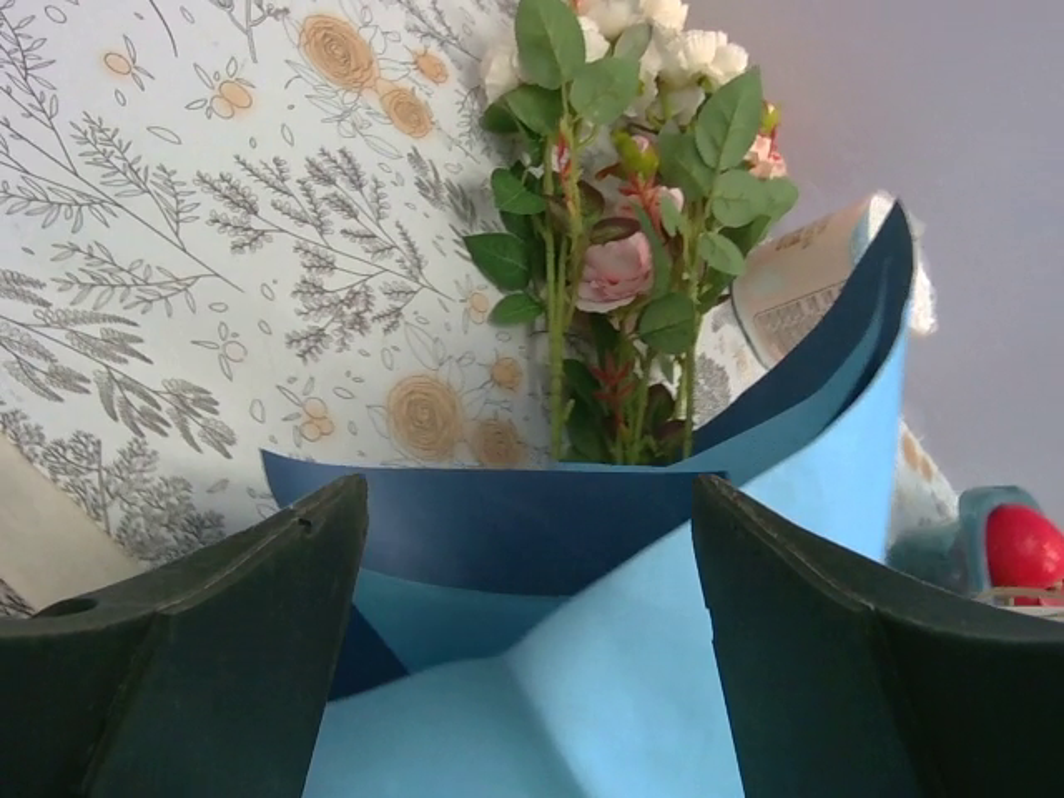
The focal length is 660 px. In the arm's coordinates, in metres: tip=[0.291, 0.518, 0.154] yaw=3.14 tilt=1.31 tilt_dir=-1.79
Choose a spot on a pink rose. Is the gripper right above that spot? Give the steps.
Pink rose: at (619, 266)
Spot straight below the gripper: (374, 534)
Error right in the picture: about 0.131 m
Error up in the picture: about 0.155 m
Picture right, in the arm's axes = (cos(yaw), sin(yaw)) = (cos(3.14), sin(3.14)) = (-1.000, 0.002)
Picture up, in the arm's axes = (-sin(yaw), cos(yaw)) = (-0.002, -1.000)
Move = error right * picture right + error up * picture up = 0.131 * (-1.000, 0.002) + 0.155 * (-0.002, -1.000) = (-0.131, -0.155) m
Goal = tip + move = (0.291, 0.518) + (-0.131, -0.155) = (0.160, 0.363) m
Length of the move = sqrt((-0.131)^2 + (-0.155)^2) = 0.203 m
Lined up (within 0.02 m)? 0.203 >= 0.02, so no
